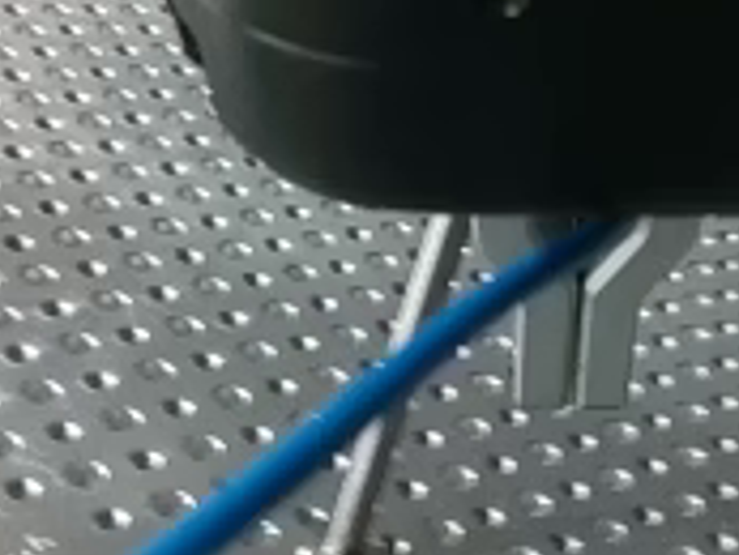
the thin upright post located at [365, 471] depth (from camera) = 0.273 m
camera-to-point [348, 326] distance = 0.362 m
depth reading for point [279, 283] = 0.370 m
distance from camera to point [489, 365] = 0.363 m
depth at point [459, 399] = 0.347 m
